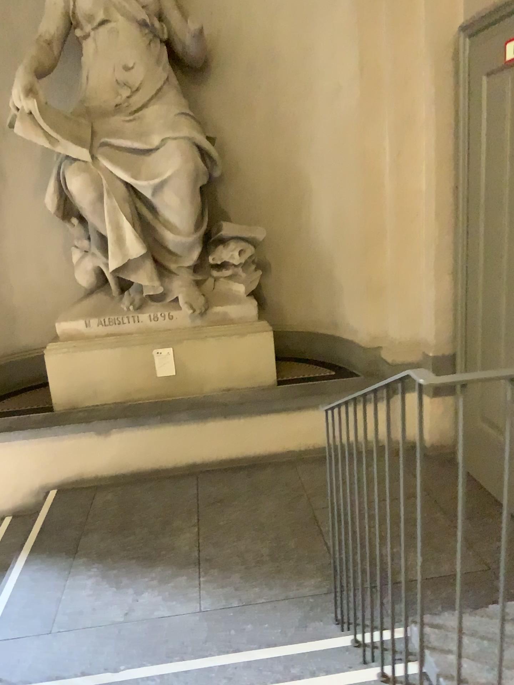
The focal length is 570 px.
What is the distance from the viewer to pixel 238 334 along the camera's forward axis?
4133 millimetres

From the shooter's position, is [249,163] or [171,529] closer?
[171,529]

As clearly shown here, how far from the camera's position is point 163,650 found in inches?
96.9

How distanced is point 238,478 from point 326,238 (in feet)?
6.41

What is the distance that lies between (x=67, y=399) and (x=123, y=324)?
0.67 metres

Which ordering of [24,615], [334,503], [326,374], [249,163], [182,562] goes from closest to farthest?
[334,503] < [24,615] < [182,562] < [326,374] < [249,163]

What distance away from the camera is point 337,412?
207 cm

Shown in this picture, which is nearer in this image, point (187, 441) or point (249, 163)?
point (187, 441)

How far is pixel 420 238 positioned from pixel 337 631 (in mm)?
2531

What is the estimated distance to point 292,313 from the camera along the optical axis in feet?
16.4

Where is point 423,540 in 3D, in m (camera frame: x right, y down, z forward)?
(0.90, 1.10, 3.12)

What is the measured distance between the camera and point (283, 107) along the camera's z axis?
177 inches

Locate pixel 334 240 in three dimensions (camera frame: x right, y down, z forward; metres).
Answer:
(0.59, -0.77, 4.39)

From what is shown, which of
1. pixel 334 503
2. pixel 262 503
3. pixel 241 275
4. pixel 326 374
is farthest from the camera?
pixel 326 374

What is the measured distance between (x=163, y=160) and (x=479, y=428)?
258 cm

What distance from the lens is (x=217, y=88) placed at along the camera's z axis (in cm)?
489

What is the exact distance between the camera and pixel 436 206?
12.2 feet

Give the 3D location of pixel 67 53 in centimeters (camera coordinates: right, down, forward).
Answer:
(-134, -202, 401)

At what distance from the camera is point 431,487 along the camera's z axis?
3.63 m

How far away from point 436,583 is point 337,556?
2.36 feet

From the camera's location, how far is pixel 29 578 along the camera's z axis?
9.95 ft

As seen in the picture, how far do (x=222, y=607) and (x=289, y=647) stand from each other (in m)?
0.58

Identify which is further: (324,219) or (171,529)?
(324,219)
